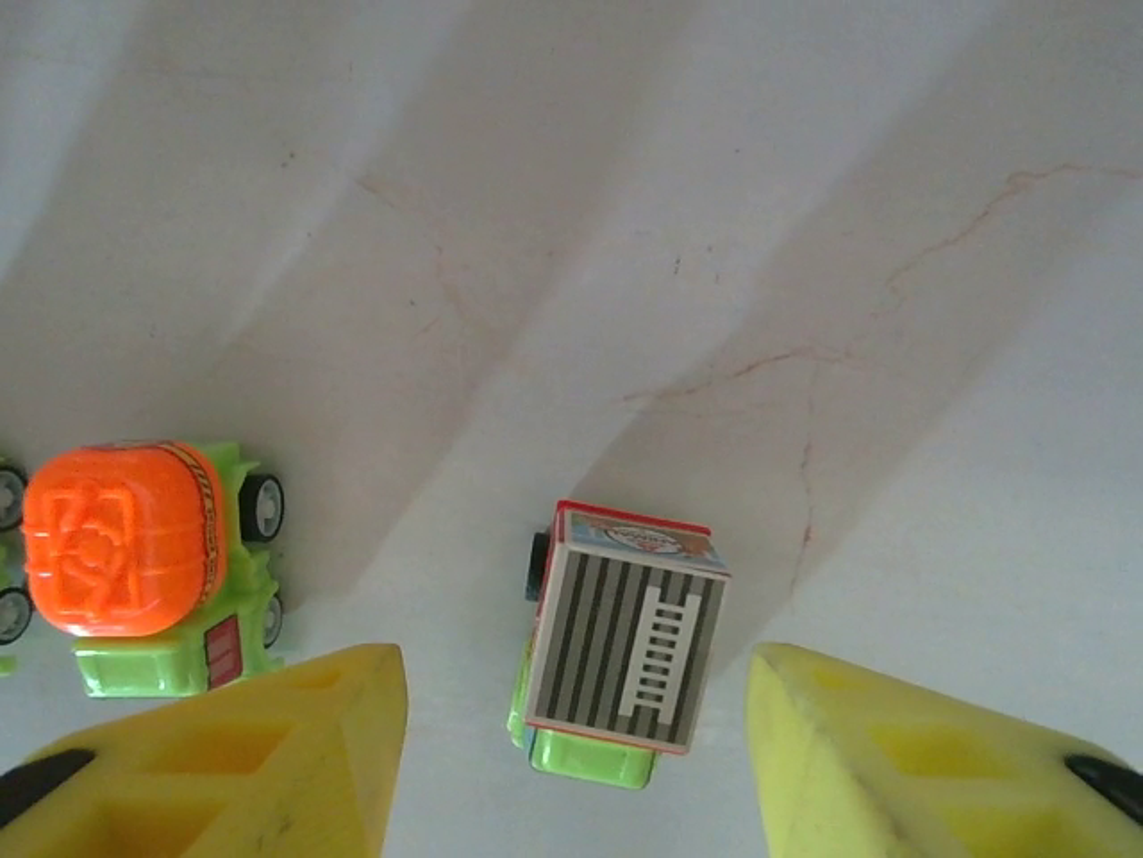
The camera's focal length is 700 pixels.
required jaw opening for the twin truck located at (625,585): 2.6 cm.
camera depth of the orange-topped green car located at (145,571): 10.4 cm.
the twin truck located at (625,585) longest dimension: 4.3 cm.
